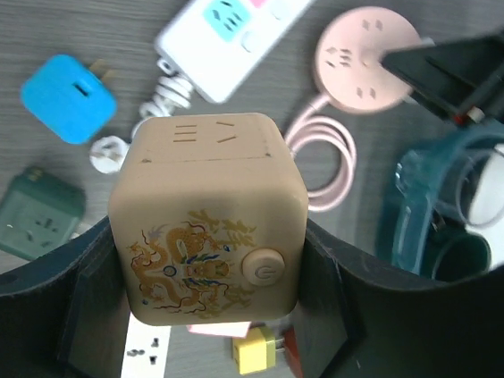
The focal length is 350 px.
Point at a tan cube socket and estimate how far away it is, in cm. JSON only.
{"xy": [211, 193], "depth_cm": 9.2}
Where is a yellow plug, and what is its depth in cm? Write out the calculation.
Pixel: (255, 350)
Edges: (233, 357), (276, 343)
Apparent size = √((276 - 233)² + (357 - 343)²) = 45 px
True size ≈ 5.2 cm
Depth = focal length × true size / apparent size = 350 × 5.2 / 45 = 40.4 cm
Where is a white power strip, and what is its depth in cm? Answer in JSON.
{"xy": [231, 24], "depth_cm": 30.8}
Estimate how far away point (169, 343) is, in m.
0.383
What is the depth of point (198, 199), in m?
0.092
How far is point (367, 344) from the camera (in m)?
0.063
